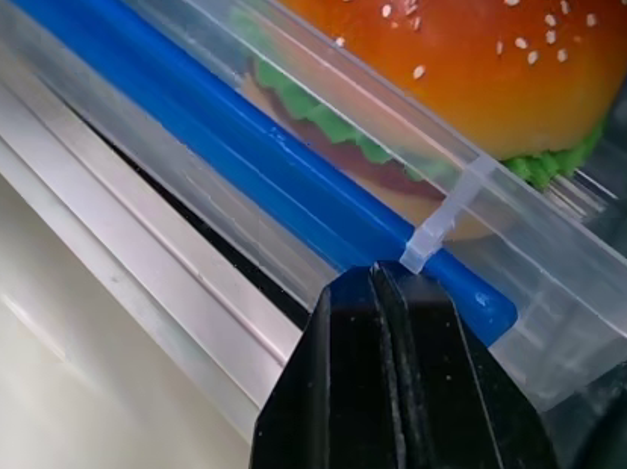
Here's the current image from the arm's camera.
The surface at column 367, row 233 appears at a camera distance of 10.6 cm.
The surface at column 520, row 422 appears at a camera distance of 6.2 cm.
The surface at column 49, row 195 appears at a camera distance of 15.3 cm.
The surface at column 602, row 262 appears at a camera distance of 9.1 cm.
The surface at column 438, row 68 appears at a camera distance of 12.3 cm.
